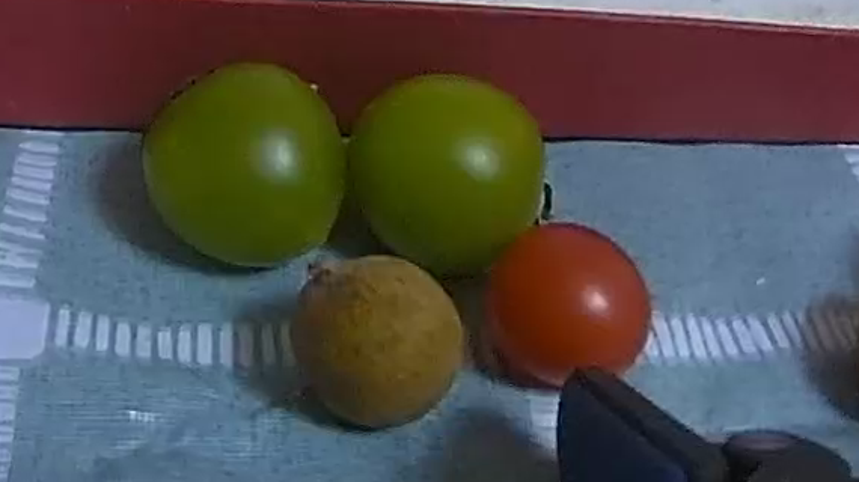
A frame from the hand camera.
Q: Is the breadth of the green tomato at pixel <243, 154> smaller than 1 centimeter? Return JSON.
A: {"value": false}
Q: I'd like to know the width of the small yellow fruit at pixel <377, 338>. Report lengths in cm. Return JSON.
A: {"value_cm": 2.4}
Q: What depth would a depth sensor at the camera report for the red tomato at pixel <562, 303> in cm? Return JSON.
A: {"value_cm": 16.6}
